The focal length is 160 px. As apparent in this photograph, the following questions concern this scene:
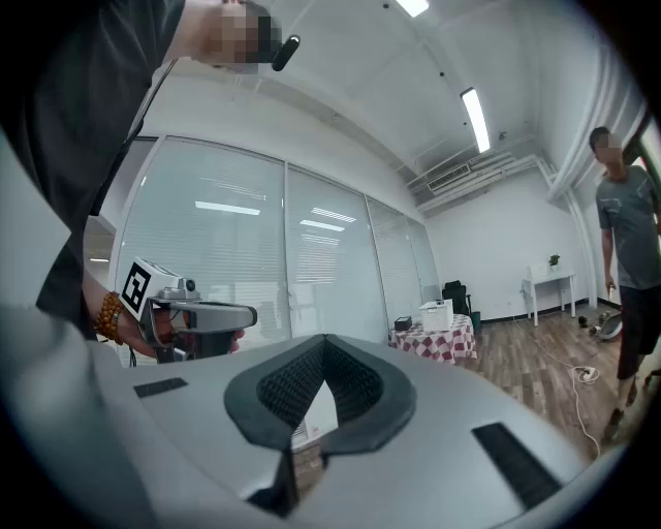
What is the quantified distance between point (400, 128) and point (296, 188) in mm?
2156

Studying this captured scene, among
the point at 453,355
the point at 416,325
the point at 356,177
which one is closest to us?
the point at 453,355

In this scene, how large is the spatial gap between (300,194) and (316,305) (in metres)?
1.003

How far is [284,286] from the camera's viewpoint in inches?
43.16

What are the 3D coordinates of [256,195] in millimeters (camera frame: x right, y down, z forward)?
(-577, -518, 1128)

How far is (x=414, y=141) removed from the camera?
2.186 metres

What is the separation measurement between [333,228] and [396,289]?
1.157 meters

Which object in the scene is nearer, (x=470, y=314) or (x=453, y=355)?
(x=453, y=355)

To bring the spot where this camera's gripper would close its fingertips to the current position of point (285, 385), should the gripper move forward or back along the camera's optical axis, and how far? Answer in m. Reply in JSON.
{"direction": "back", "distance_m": 0.043}

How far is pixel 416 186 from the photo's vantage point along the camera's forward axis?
3182 mm

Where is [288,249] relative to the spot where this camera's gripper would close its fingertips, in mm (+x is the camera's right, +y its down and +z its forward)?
(-307, -141, 1080)

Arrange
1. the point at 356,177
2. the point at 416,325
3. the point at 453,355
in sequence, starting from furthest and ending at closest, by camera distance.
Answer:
1. the point at 356,177
2. the point at 416,325
3. the point at 453,355

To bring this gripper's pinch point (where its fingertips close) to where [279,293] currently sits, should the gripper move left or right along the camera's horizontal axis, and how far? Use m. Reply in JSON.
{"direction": "left", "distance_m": 0.345}

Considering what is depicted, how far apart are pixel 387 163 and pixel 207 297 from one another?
3.647m

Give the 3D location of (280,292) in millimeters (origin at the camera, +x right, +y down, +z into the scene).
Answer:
(-346, 228, 1068)

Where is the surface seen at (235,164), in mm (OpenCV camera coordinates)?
(-777, -802, 1070)

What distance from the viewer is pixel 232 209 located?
998mm

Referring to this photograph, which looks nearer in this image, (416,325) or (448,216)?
(416,325)

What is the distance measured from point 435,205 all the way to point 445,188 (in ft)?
1.540

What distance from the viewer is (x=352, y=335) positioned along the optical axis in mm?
1345

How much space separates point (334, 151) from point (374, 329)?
230.6cm

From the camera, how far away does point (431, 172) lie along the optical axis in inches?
115.97

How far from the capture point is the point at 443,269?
10.439 feet

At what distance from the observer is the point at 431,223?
3.475 meters

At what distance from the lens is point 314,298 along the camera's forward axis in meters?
1.218

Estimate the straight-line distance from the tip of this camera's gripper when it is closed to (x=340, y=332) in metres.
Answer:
1.303
